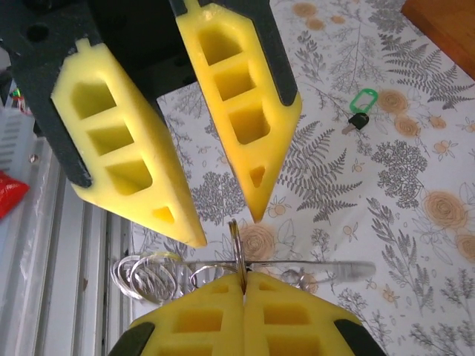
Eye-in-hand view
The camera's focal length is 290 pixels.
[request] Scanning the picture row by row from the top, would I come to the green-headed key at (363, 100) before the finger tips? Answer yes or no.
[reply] Yes.
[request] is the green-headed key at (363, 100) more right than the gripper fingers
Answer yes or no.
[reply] yes
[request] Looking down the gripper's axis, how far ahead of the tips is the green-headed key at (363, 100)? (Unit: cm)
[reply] Around 29.4 centimeters forward.
